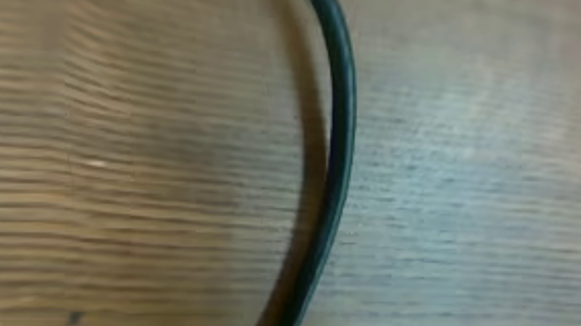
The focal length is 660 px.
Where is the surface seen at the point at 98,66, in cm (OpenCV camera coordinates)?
(-4.0, -2.0, 13.5)

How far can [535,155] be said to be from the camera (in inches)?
7.98

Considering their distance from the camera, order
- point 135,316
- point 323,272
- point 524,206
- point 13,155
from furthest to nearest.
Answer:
point 524,206, point 323,272, point 135,316, point 13,155

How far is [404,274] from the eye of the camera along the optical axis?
0.188 metres

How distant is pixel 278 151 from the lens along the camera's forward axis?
161 mm

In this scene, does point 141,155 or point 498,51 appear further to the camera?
point 498,51

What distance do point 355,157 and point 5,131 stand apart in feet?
0.283

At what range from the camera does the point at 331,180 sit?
0.169 m

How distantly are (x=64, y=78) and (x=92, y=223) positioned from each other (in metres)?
0.032

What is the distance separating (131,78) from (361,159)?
64 millimetres

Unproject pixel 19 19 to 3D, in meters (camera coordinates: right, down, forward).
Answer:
(-0.054, -0.029, 0.126)

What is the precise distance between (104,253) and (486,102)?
0.111m

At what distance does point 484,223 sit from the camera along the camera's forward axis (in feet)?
0.651

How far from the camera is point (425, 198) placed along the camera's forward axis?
186 mm

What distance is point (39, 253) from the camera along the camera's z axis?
137 mm

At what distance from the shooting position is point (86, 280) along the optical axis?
0.143 m

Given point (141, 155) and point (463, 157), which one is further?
point (463, 157)

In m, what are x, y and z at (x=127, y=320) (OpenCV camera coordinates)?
(-0.038, 0.037, 0.150)

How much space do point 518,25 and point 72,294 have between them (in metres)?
0.137

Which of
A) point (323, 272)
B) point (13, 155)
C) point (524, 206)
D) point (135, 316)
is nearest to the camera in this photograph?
point (13, 155)

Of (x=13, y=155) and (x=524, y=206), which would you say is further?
(x=524, y=206)

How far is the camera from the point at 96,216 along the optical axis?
141 millimetres
